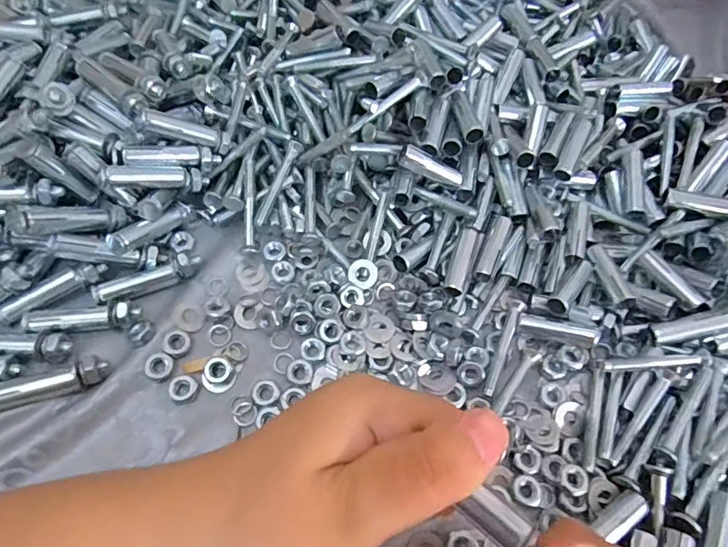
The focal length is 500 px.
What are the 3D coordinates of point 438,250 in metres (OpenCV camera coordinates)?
(0.042, -0.013, 0.282)

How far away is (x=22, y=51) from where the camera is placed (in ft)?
0.970

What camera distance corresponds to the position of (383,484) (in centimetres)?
13.9

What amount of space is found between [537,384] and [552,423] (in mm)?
22

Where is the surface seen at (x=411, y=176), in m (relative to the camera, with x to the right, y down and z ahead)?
(0.027, -0.056, 0.293)

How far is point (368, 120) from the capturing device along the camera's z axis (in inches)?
11.67

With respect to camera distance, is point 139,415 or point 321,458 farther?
point 139,415

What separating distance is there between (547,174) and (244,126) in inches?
7.35

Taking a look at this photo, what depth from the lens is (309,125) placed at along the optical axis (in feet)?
1.002

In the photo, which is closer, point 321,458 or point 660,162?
point 321,458

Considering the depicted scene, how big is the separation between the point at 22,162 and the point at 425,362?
230mm

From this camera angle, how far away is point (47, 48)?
11.90 inches

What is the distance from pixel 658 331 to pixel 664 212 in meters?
0.080

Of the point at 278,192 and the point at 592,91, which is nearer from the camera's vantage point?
the point at 278,192

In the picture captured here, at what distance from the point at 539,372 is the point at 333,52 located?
0.226 meters

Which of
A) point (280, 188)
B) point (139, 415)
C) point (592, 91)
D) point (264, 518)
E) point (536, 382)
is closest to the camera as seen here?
point (264, 518)

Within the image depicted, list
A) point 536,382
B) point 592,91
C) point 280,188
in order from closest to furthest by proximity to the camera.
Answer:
point 536,382, point 280,188, point 592,91

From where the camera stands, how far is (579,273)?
27.8 cm

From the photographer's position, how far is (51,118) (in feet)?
0.890

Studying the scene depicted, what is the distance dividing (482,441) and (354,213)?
0.620ft

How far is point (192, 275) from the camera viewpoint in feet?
0.910

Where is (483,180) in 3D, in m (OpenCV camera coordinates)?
(0.071, -0.056, 0.302)

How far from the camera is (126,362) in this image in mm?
250
